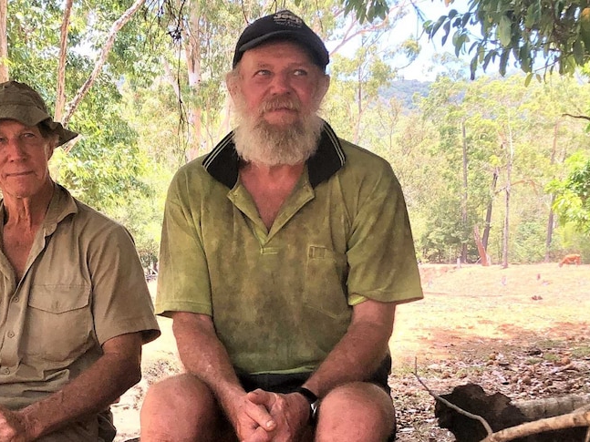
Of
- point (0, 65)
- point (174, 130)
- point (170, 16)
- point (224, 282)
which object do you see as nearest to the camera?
point (224, 282)

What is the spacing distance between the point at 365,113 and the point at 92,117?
5.39 metres

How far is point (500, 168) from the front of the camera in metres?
9.89

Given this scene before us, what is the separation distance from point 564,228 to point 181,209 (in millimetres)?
8108

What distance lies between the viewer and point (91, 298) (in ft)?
6.50

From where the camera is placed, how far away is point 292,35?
6.17 feet

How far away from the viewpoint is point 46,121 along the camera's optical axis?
6.86ft

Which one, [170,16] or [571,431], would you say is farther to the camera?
[170,16]

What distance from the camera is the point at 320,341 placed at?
1850 millimetres

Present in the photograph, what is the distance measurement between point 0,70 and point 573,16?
17.8 feet

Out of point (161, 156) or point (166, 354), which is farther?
point (161, 156)

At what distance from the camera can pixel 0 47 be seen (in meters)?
6.16

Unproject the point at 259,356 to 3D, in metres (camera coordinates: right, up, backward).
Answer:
(-0.11, -0.42, -1.84)

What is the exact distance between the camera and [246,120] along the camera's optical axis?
78.6 inches

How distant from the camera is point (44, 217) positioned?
2094 millimetres

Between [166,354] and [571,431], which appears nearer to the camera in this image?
[571,431]

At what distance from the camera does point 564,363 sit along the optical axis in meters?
6.59

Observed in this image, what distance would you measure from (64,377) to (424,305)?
8766 mm

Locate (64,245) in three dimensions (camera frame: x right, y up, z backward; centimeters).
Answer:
(-81, -9, -204)

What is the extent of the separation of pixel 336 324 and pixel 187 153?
28.1ft

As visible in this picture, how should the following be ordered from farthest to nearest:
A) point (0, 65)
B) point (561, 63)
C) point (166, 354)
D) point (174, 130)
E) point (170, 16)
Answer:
point (174, 130) > point (166, 354) > point (0, 65) > point (170, 16) > point (561, 63)

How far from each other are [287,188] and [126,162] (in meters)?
7.32

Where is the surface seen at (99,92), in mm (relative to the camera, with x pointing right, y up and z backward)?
(-2746, 1810, -8212)
